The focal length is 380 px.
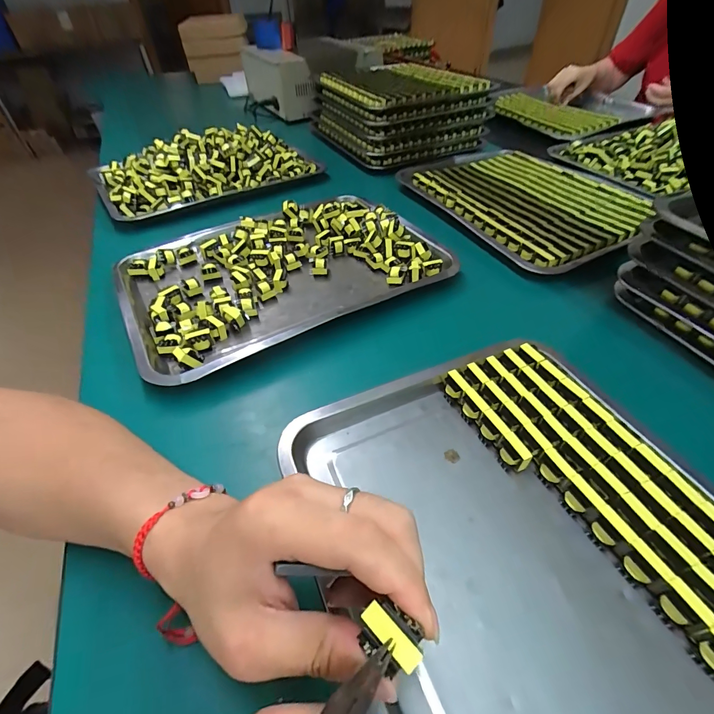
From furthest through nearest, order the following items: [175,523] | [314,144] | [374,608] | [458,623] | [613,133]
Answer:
1. [314,144]
2. [613,133]
3. [458,623]
4. [175,523]
5. [374,608]

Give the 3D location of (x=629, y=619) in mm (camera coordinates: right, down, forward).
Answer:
(167, 161, 231)

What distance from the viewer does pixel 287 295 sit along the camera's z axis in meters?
0.468

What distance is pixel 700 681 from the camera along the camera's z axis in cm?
20.8

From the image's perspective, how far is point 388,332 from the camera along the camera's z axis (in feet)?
1.472

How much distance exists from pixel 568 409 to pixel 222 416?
0.988ft

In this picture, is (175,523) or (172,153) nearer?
(175,523)

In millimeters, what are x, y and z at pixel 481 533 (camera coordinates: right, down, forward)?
(88, 125, 267)

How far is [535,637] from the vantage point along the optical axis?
225 millimetres

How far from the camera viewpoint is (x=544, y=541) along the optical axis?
0.866 ft

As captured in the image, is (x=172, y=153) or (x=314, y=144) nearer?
(x=172, y=153)

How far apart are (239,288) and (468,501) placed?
0.335 meters

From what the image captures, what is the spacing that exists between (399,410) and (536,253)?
299 millimetres

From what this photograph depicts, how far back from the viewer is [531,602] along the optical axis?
0.239 m

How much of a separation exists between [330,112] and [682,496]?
0.914 metres

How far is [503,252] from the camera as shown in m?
0.516

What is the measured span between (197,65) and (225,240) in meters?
1.228

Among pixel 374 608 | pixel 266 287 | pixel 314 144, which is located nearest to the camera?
pixel 374 608

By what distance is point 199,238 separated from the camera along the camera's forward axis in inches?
20.94

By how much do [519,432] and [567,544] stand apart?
0.082 m

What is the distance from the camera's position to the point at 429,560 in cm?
25.1

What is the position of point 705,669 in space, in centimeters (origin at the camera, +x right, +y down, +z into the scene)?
(19.5, 17.5, 21.0)

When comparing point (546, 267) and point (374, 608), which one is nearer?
point (374, 608)
